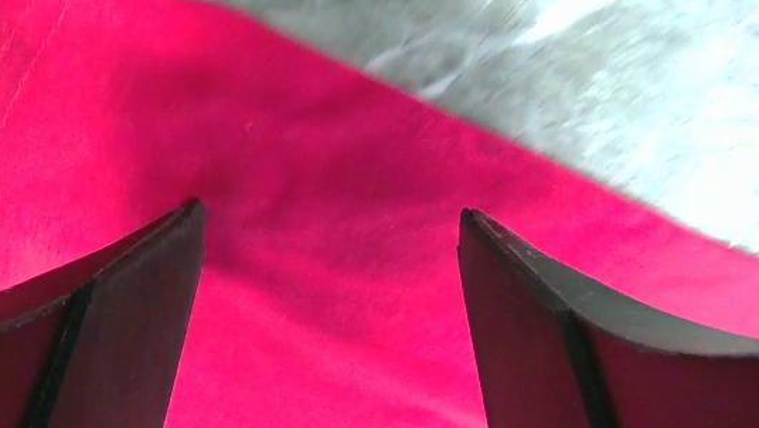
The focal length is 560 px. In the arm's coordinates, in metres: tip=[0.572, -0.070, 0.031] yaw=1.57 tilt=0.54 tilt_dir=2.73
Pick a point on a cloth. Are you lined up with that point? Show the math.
Cloth: at (85, 95)
Where the gripper would land: (322, 198)
Gap right in the image ≈ -0.059 m
Gap up in the image ≈ 0.033 m
Image right, in the arm's axes = (cos(yaw), sin(yaw)) = (cos(1.57), sin(1.57)) = (0.001, 1.000)
Image up, in the arm's axes = (-sin(yaw), cos(yaw)) = (-1.000, 0.001)
Move = gap right × image right + gap up × image up = -0.059 × (0.001, 1.000) + 0.033 × (-1.000, 0.001) = (-0.033, -0.059) m
Target = tip + move = (0.572, -0.070) + (-0.033, -0.059) = (0.539, -0.129) m
Length of the move = √((-0.033)² + (-0.059)²) = 0.068 m
Lined up (within 0.02 m)? 0.068 ≥ 0.02, so no
